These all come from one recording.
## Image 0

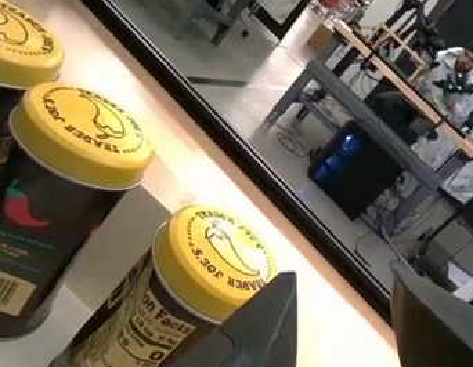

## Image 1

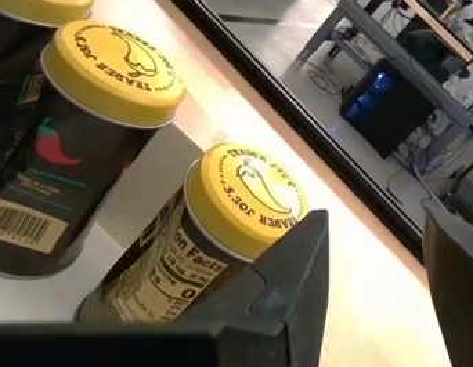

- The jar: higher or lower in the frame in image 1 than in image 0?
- higher
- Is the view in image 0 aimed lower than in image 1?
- no
